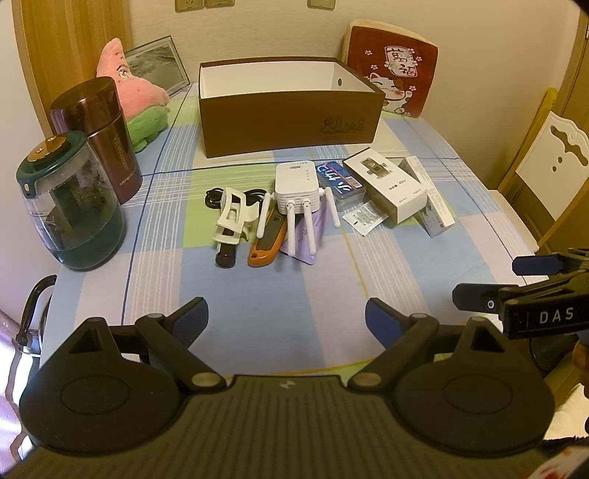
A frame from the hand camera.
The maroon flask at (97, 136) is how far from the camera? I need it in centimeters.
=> 29.0
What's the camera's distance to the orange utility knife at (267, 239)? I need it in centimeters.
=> 33.0
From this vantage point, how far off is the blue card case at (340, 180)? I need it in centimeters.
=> 39.9
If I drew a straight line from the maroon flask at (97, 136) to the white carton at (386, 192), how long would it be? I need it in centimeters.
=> 40.9
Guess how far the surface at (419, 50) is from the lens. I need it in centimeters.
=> 50.4
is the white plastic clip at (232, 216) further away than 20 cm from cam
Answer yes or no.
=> Yes
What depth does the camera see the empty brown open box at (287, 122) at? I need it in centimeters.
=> 45.1
